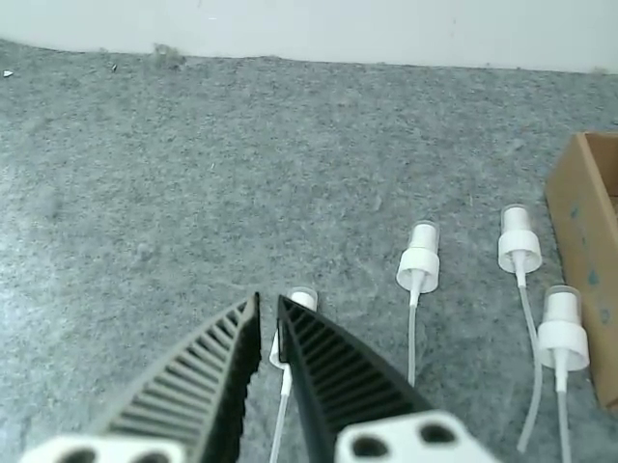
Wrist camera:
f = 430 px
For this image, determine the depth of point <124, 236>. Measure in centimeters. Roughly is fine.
roughly 33 cm

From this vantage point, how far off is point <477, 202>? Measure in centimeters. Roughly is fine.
roughly 35 cm

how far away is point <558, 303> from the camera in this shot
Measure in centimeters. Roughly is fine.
roughly 26 cm

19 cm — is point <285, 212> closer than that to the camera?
no

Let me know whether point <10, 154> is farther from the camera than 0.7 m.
no

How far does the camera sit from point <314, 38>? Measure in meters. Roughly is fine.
roughly 0.50 m

